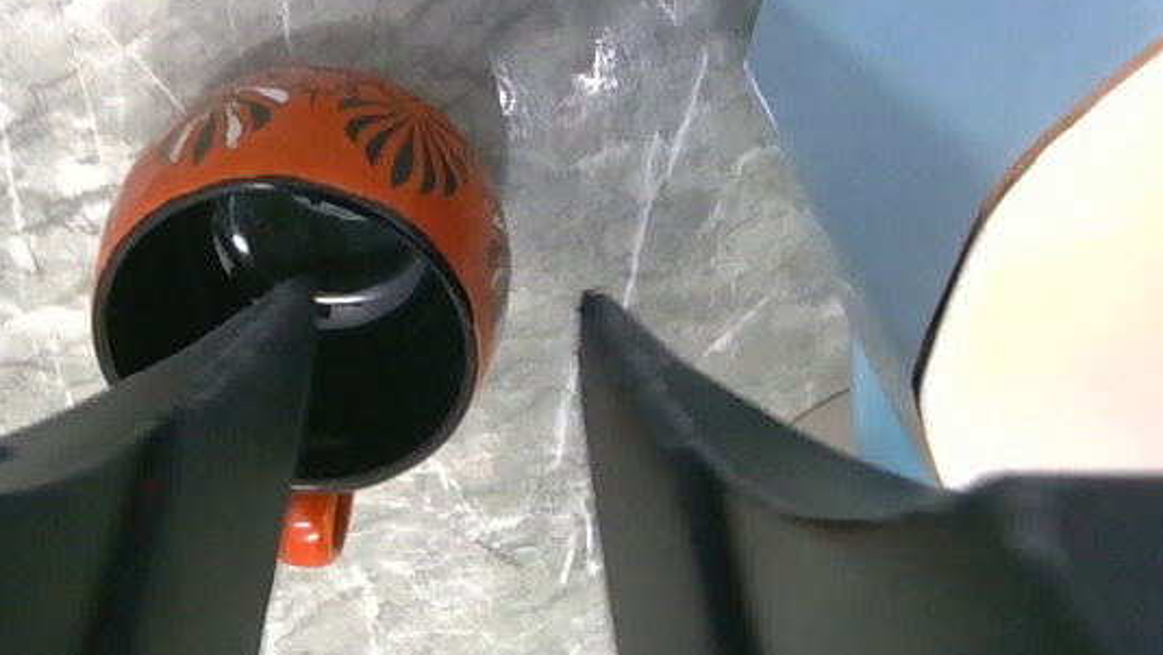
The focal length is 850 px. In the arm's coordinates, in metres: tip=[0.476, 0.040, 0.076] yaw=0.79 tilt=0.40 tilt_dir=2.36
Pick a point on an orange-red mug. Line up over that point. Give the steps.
Orange-red mug: at (320, 177)
Where the gripper would land: (445, 305)
Error right in the image ≈ -0.021 m
Error up in the image ≈ 0.024 m
Image right, in the arm's axes = (cos(yaw), sin(yaw)) = (cos(0.79), sin(0.79)) = (0.704, 0.710)
Image up, in the arm's axes = (-sin(yaw), cos(yaw)) = (-0.710, 0.704)
Move = error right × image right + error up × image up = -0.021 × (0.704, 0.710) + 0.024 × (-0.710, 0.704) = (-0.032, 0.002) m
Target = tip + move = (0.476, 0.040) + (-0.032, 0.002) = (0.444, 0.042) m
Distance to move = √((-0.032)² + 0.002²) = 0.032 m
Lined up before moving (within 0.02 m)? 0.032 ≥ 0.02, so no
